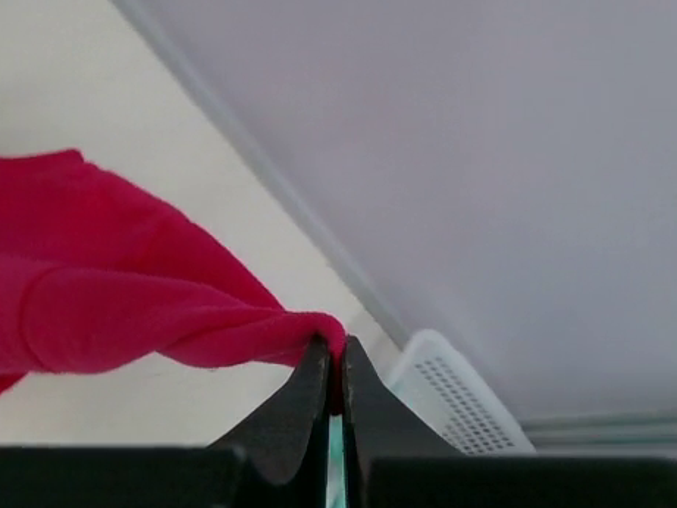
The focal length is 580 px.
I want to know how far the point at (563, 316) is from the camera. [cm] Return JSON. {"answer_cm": 61.8}
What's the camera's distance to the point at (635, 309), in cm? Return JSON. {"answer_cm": 56.6}
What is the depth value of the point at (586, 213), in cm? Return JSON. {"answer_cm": 52.7}
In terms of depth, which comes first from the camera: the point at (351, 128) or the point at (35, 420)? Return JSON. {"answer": "point at (35, 420)"}
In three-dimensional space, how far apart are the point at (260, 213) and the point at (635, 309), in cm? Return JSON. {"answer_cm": 41.0}
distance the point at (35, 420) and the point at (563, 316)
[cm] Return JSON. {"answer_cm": 52.0}
